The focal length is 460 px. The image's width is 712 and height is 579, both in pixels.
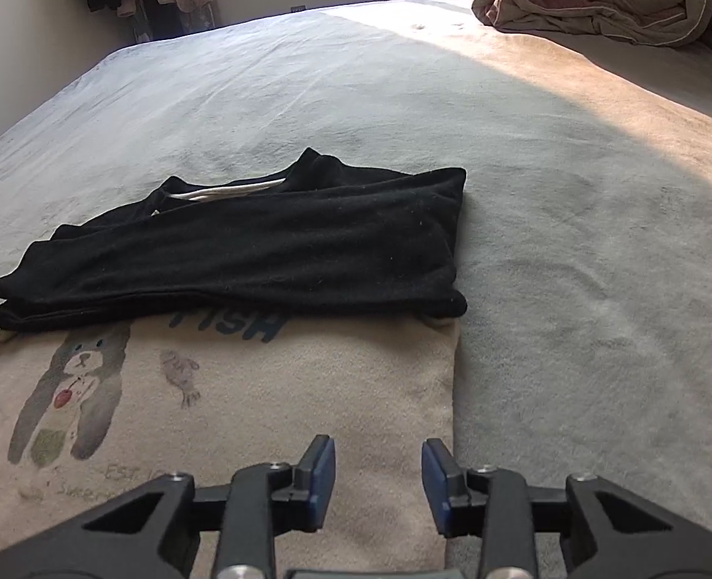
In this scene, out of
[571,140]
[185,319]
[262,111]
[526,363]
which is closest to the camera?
[526,363]

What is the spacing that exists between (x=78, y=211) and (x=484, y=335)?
1.539ft

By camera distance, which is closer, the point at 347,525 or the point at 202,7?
the point at 347,525

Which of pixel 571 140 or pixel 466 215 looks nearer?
pixel 466 215

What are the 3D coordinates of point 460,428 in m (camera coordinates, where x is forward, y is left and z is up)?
(0.200, -0.048, -0.063)

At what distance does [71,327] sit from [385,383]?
24.6 centimetres

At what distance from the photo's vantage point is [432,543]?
15.7 centimetres

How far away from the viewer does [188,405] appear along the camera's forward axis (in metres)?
0.228

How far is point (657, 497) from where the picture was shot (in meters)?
0.151

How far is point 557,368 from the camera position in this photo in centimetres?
21.4

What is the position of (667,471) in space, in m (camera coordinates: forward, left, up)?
(0.159, -0.141, -0.079)

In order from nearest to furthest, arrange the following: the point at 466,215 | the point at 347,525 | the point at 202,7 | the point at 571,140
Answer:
1. the point at 347,525
2. the point at 466,215
3. the point at 571,140
4. the point at 202,7

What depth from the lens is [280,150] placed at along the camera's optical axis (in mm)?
451

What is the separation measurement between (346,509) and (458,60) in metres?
0.625

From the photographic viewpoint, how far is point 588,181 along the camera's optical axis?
1.080ft

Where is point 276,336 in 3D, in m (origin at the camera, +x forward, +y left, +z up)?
(0.255, 0.045, -0.026)

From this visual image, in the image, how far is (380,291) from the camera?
0.254 m

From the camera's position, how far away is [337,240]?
0.292 metres

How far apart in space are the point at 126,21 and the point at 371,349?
2861mm

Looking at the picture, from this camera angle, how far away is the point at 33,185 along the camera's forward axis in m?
0.592

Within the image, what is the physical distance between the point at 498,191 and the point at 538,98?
0.729 feet

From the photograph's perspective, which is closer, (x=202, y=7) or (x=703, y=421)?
(x=703, y=421)

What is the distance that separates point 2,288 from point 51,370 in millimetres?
125
